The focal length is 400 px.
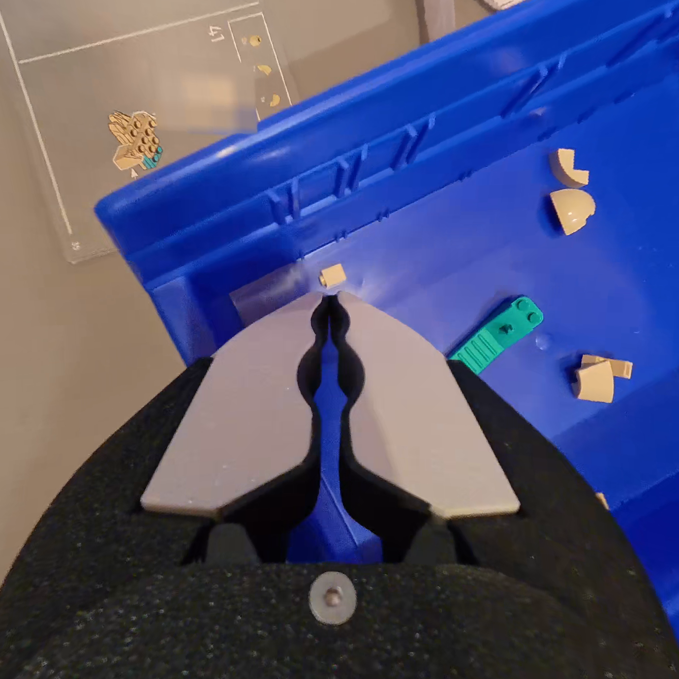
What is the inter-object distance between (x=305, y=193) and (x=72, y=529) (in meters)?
0.10

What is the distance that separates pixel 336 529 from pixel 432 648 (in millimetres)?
150

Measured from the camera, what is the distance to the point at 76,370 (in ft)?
0.60

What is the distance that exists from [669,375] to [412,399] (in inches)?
7.72

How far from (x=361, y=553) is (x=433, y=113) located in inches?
7.38

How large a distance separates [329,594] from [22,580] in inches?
1.65

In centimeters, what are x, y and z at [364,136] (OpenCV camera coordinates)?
(0.7, -5.8, 11.0)

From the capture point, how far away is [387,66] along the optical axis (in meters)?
0.09

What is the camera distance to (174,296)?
0.450 ft

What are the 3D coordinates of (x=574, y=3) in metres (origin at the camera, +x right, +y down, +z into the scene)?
(0.059, -0.085, 0.098)

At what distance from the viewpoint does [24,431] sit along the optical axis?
0.18 metres

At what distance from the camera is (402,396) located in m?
0.09

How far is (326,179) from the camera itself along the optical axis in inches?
4.86

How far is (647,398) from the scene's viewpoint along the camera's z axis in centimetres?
20.7

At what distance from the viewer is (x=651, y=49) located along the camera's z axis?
15.2 centimetres

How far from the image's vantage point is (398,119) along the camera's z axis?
110 mm

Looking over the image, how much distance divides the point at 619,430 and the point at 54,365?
0.28 m

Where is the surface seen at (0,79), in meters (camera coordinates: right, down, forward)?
(-0.157, -0.121, 0.176)
